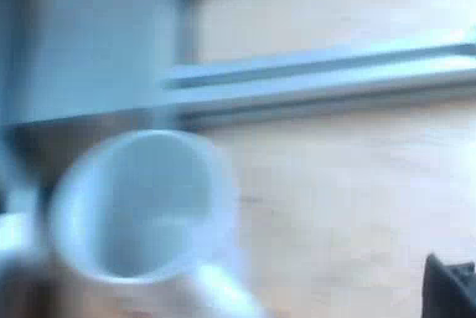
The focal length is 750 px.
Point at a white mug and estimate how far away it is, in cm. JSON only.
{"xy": [143, 220], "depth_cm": 40.7}
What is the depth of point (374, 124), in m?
0.460
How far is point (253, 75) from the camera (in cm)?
46.1
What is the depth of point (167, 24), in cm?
46.8
